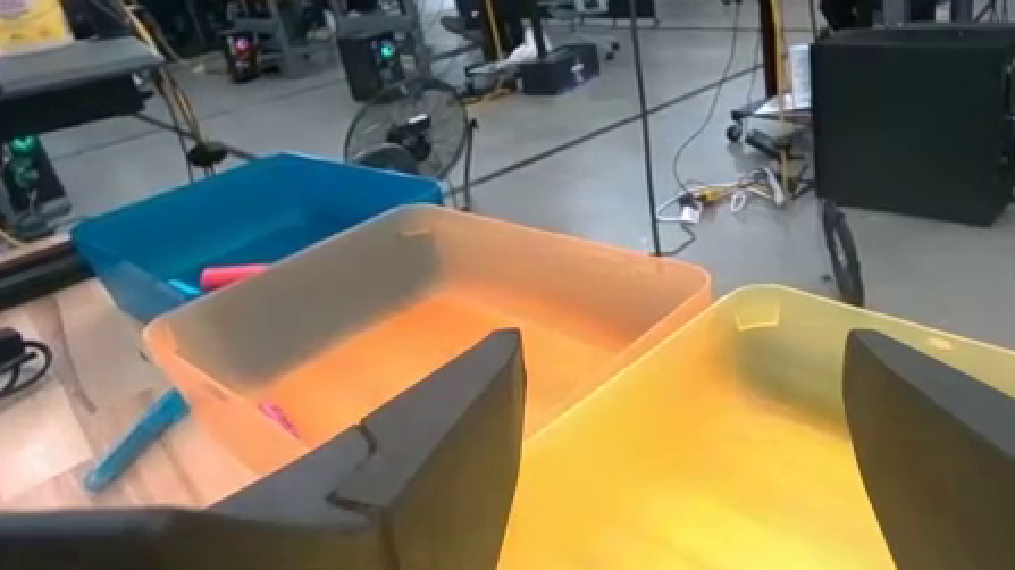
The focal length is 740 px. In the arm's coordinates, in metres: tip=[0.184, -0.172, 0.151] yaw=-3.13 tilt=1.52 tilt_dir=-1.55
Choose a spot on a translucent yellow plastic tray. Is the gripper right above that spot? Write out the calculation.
Translucent yellow plastic tray: pixel (695, 530)
Where the gripper would land: below the picture
Gap right in the picture ≈ 0.000 m
Gap up in the picture ≈ 0.133 m
Picture right, in the arm's axes = (cos(yaw), sin(yaw)) = (cos(-3.13), sin(-3.13)) = (-1.000, -0.012)
Picture up, in the arm's axes = (-sin(yaw), cos(yaw)) = (0.012, -1.000)
Move = gap right × picture right + gap up × picture up = 0.000 × (-1.000, -0.012) + 0.133 × (0.012, -1.000) = (0.002, -0.133) m
New position = tip + move = (0.184, -0.172) + (0.002, -0.133) = (0.186, -0.305) m
Length of the move = √(0.002² + (-0.133)²) = 0.133 m
Lined up (within 0.02 m)? 0.133 ≥ 0.02, so no
